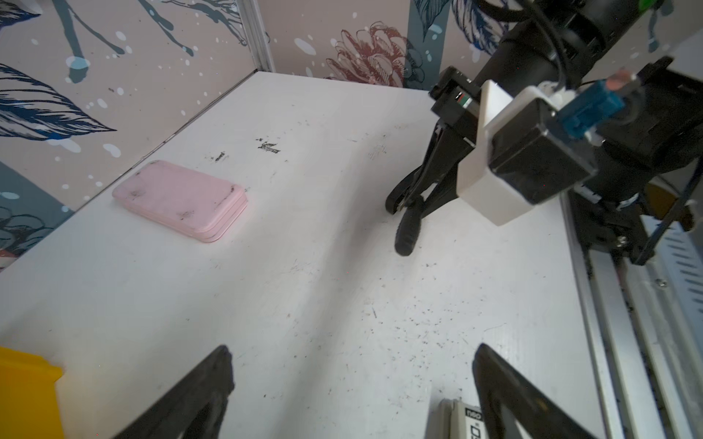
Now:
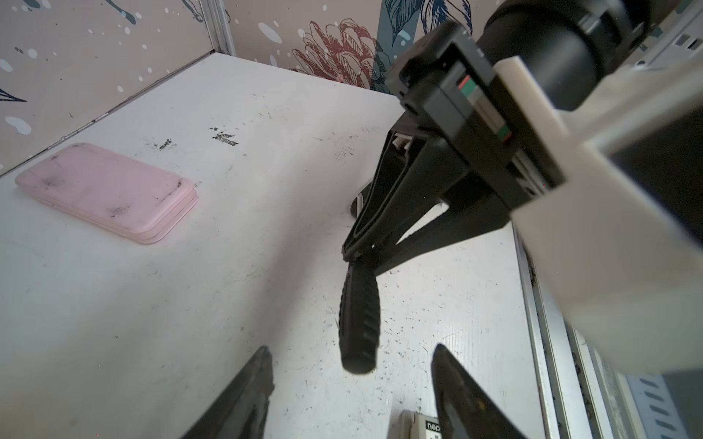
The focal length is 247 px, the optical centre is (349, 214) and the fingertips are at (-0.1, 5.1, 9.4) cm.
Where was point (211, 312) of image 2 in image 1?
[262, 301]
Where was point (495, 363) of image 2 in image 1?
[544, 358]
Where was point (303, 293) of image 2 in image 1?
[342, 284]
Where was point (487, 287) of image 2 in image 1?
[534, 280]
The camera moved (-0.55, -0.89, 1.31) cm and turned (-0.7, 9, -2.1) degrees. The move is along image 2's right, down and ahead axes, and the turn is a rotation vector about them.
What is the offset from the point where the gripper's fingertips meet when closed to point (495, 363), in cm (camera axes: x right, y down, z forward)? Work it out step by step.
Match in image 1: (544, 358)
Lens distortion: small, but non-square pixels can throw off triangulation
Depth: about 25.2 cm
Right of the camera: about 15.0 cm
Down from the camera: about 14.3 cm
Offset = (right, down, depth) - fingertips = (15.0, 14.3, 25.2) - (-0.1, 5.1, 9.4) = (15.1, 9.2, 15.8) cm
Would the fingertips close on that exact spot? no
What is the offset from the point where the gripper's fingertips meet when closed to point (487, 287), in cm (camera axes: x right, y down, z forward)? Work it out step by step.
Match in image 1: (534, 280)
Lens distortion: small, but non-square pixels can throw off triangulation
Depth: about 30.1 cm
Right of the camera: about 16.8 cm
Down from the camera: about 8.4 cm
Offset = (right, down, depth) - fingertips = (16.8, 8.4, 30.1) - (-0.1, 5.1, 9.4) = (16.9, 3.3, 20.7) cm
Would the fingertips close on that exact spot? no
